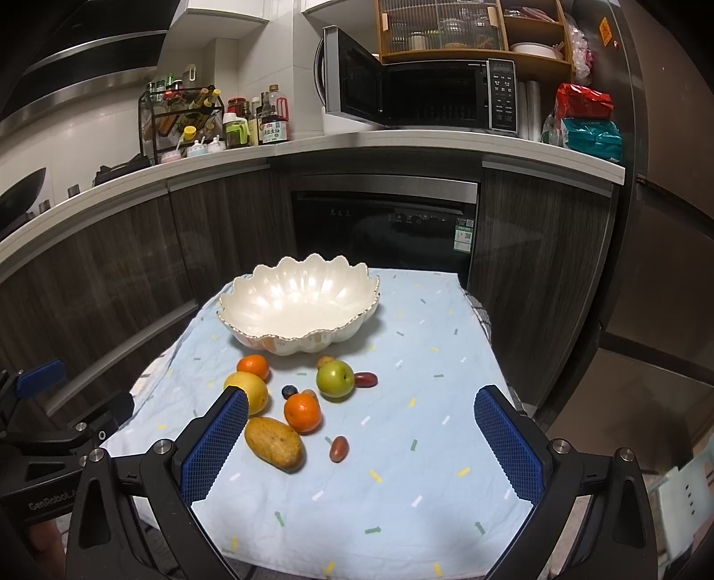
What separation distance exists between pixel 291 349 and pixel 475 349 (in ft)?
0.892

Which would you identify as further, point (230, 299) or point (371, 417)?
point (230, 299)

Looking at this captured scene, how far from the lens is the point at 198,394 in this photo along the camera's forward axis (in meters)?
0.330

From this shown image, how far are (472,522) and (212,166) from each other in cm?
87.4

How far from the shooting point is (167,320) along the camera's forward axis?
61.5cm

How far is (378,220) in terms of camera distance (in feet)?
2.353

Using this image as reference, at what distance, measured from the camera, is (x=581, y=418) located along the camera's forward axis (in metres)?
0.489

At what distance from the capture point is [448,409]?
0.308 meters

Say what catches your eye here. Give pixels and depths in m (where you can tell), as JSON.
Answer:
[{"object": "white scalloped bowl", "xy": [299, 308], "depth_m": 0.521}, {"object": "fridge", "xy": [661, 223]}, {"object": "green apple", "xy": [336, 379], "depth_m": 0.320}, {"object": "light blue cloth", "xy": [424, 446], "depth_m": 0.268}, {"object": "mango", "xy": [275, 444], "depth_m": 0.247}, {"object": "lemon", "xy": [248, 393]}]

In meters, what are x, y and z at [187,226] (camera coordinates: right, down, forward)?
(-0.456, -0.214, 0.600)

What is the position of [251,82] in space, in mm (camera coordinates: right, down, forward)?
(-481, -985, 829)

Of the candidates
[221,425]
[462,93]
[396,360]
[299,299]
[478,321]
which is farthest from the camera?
[462,93]

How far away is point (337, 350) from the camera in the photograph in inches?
16.59

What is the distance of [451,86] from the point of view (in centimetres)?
59.5

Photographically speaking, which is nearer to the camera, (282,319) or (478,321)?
(478,321)

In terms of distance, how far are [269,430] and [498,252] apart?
0.590 m

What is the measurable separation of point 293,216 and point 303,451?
0.776 m

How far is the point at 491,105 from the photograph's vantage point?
547 millimetres
